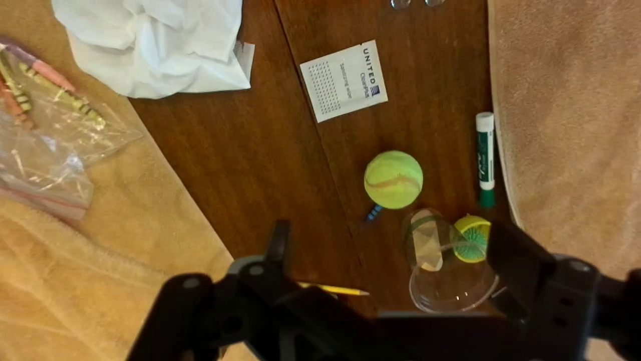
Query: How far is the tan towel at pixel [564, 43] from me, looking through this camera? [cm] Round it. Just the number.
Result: 38
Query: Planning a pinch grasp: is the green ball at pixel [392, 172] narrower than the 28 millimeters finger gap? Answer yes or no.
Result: No
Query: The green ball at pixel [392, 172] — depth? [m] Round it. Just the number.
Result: 0.38
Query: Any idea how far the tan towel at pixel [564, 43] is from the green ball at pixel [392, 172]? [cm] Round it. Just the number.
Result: 22
